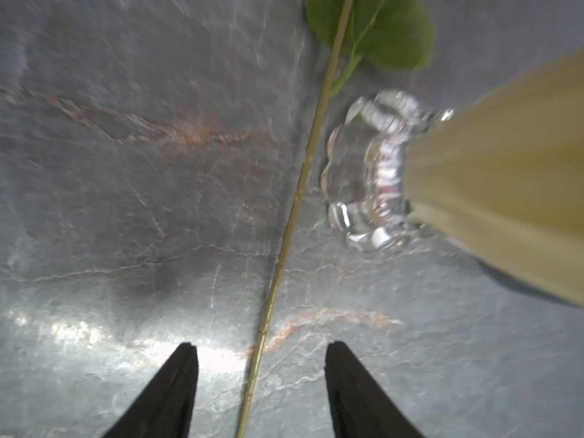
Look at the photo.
Q: Would moving right or moving left take the gripper toward the yellow vase at pixel (504, 175)?
A: Right
Q: Getting the yellow vase at pixel (504, 175) to the stem at pixel (355, 58) means moving it which way on screen, right or left?
A: Left
Q: Hey, in this wrist-cam shot, is the stem at pixel (355, 58) down or up from the yellow vase at pixel (504, 175)?
A: Up
Q: Thinking about the yellow vase at pixel (504, 175), would the stem at pixel (355, 58) need to go farther away from the camera or closer to the camera to end up in the same spot?
A: Closer
